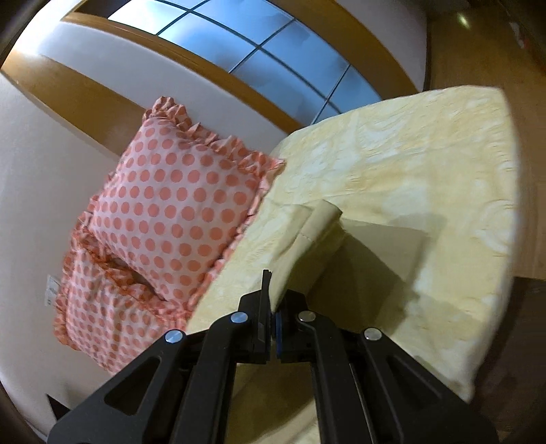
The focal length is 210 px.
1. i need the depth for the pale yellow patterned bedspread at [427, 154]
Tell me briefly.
13.5 cm or so.
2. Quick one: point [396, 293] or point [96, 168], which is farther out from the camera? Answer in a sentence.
It's point [96, 168].
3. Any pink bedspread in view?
No.
